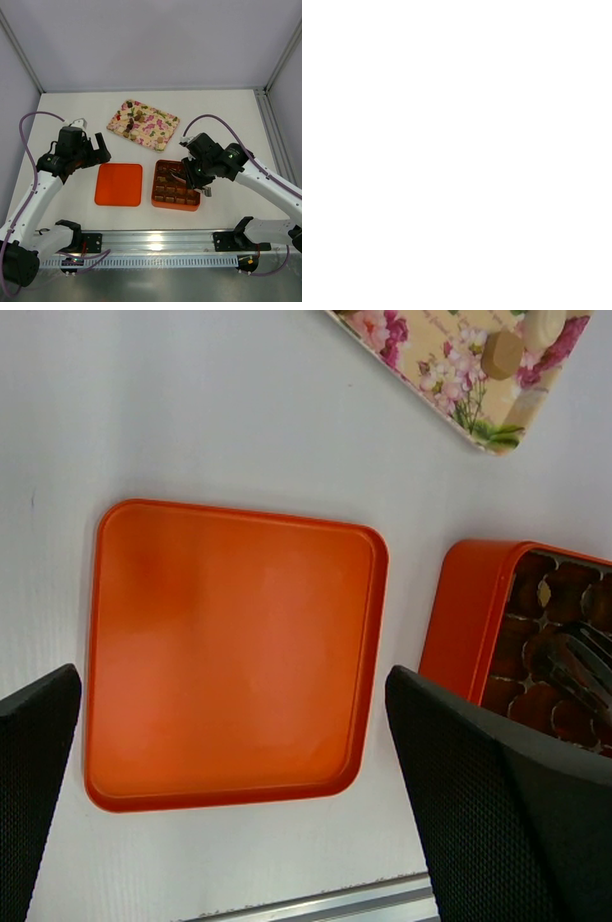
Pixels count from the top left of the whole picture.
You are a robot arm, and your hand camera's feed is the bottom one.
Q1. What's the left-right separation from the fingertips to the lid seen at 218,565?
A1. left by 1.0 centimetres

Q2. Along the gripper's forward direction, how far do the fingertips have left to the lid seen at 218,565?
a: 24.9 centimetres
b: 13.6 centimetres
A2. b

